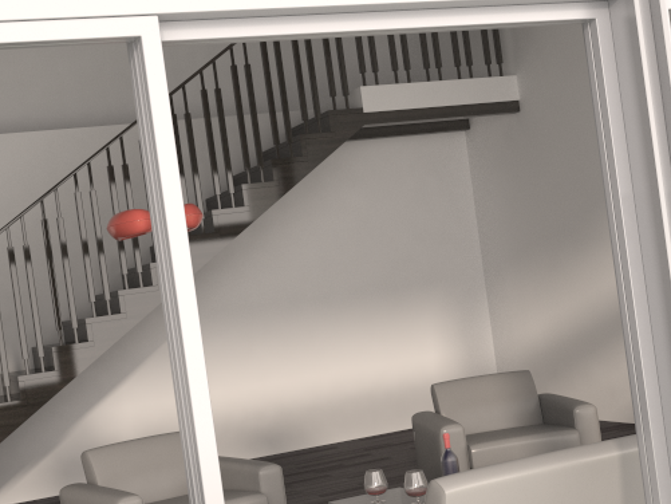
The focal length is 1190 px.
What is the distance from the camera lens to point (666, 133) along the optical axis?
12.8 feet

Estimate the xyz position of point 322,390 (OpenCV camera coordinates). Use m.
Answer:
(-0.12, 1.24, 10.60)

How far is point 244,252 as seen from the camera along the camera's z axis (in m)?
10.4

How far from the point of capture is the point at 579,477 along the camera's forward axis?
4.25m

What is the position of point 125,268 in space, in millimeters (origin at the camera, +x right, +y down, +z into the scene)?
(-1602, 128, 8991)

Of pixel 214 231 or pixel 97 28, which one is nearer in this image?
pixel 97 28

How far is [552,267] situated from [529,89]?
1.54 meters

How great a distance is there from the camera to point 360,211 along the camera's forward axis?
35.7 ft

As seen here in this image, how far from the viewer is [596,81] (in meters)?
3.96

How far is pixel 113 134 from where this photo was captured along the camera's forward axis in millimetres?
10043

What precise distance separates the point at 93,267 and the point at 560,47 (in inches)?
168

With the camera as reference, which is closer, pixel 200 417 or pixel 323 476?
pixel 200 417

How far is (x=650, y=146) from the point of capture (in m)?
3.83

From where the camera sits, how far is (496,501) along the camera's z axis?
13.5 feet

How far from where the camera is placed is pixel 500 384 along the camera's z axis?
750 cm

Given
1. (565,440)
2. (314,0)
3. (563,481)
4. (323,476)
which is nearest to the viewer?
(314,0)

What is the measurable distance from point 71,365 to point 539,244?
4183mm

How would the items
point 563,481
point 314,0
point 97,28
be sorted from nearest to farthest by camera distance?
point 97,28
point 314,0
point 563,481

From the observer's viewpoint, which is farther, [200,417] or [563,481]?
[563,481]

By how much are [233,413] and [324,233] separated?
5.95 feet

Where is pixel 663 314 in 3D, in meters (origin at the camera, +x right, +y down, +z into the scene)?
(1.06, 0.20, 3.85)

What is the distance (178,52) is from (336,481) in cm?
480

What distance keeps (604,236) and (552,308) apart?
1037 mm
